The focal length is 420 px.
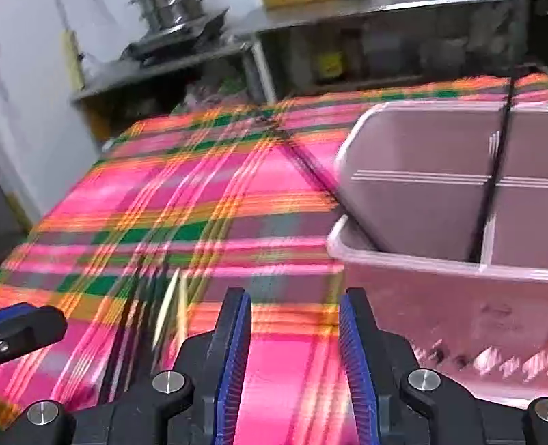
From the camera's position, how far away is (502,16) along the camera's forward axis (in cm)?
124.8

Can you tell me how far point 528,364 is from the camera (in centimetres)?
18.3

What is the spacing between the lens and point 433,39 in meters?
1.403

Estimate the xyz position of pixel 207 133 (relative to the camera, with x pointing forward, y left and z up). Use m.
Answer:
(0.648, 0.105, 0.139)

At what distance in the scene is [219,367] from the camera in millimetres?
88

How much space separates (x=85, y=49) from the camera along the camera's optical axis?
1441 mm

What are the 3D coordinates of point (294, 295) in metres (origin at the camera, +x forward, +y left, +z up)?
(0.325, -0.016, -0.057)

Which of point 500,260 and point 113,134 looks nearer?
point 500,260

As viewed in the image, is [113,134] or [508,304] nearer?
[508,304]

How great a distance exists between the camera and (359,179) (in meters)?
0.211

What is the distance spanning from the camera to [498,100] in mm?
494

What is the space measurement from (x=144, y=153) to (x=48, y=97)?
0.941 metres

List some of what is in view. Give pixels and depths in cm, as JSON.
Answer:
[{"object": "holder", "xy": [486, 278], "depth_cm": 15.6}]

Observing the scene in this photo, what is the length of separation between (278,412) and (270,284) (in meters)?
0.117

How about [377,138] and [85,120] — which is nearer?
[377,138]

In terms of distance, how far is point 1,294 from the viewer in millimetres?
434

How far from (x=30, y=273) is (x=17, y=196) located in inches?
44.43

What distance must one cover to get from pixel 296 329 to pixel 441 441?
240 millimetres
